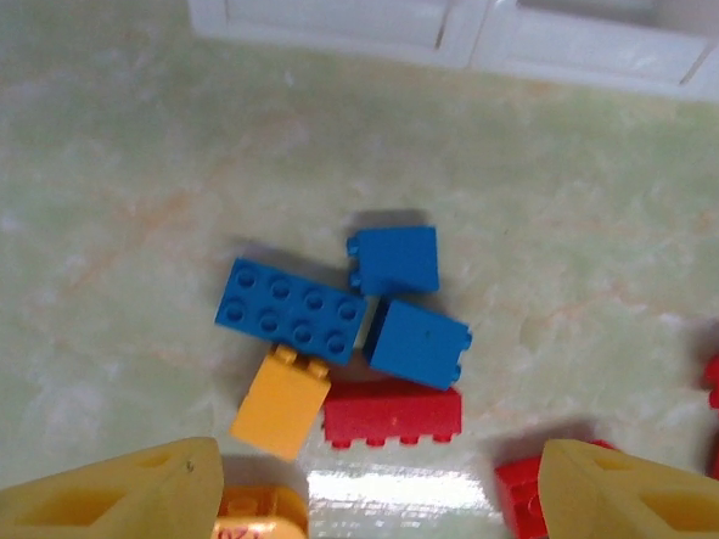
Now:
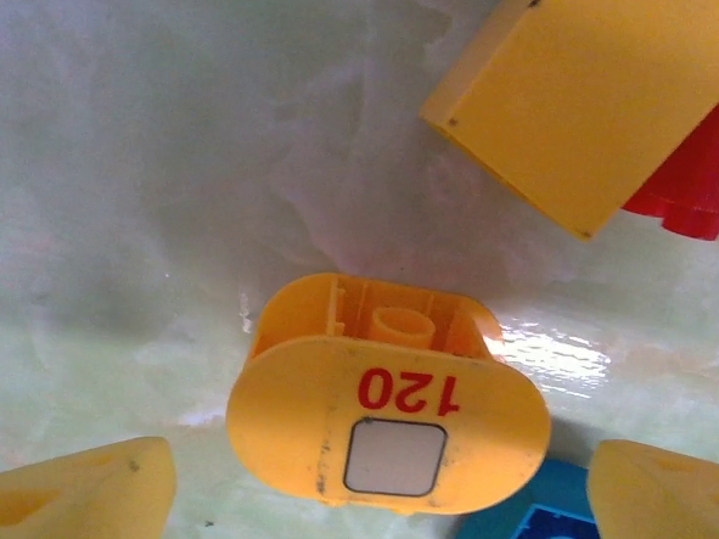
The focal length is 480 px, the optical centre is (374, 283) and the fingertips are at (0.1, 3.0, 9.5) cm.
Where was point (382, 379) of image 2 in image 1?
[226, 534]
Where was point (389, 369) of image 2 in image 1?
[229, 528]
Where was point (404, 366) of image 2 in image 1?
[235, 526]
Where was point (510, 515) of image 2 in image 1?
out of view
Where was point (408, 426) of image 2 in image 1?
out of view
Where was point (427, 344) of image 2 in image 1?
[254, 512]
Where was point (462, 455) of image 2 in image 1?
out of view
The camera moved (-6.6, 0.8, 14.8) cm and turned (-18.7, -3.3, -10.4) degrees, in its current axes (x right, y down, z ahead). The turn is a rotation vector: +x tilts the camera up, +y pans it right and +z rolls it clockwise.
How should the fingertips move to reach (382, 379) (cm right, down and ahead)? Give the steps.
Same point in image 1: (226, 534)
Lens distortion: small
With the camera's turn undone = (226, 534) rotated by (18.7, 3.3, 10.4) degrees = (244, 333)
Disparity in x = 244 - 382 = -138 px
Pixels from centre = 244 - 374 = -130 px
Depth = (focal length * move right - pixels from centre * move ahead) / disparity = (480 * (-6.6) - (-130) * 14.8) / (-138) = (-3168 - (-1924)) / (-138) = -1244 / (-138) = 9.0 cm
Right of the camera = (x - centre x) * depth / focal length = (382 - 374) * 9.0 / 480 = 0.1 cm
Down from the camera = (y - centre y) * depth / focal length = (379 - 283) * 9.0 / 480 = 1.8 cm
Offset = (right, down, depth) - fingertips = (0.1, 1.8, 9.0) - (0.1, 3.0, 9.5) = (0.0, -1.2, -0.5) cm
Would closing now pinch that exact spot? maybe
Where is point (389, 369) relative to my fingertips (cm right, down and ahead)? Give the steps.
Same point in image 1: (229, 528)
Lens distortion: small
With the camera's turn undone = (229, 528) rotated by (18.7, 3.3, 10.4) degrees = (247, 328)
Disparity in x = 247 - 389 = -142 px
Pixels from centre = 247 - 374 = -127 px
Depth = (focal length * move right - pixels from centre * move ahead) / disparity = (480 * (-6.6) - (-127) * 14.8) / (-142) = (-3168 - (-1879.6)) / (-142) = -1288.4 / (-142) = 9.1 cm
Right of the camera = (x - centre x) * depth / focal length = (389 - 374) * 9.1 / 480 = 0.3 cm
Down from the camera = (y - centre y) * depth / focal length = (369 - 283) * 9.1 / 480 = 1.6 cm
Offset = (right, down, depth) - fingertips = (0.3, 1.6, 9.1) - (0.1, 3.0, 9.5) = (0.2, -1.4, -0.4) cm
Would closing now pinch that exact spot? maybe
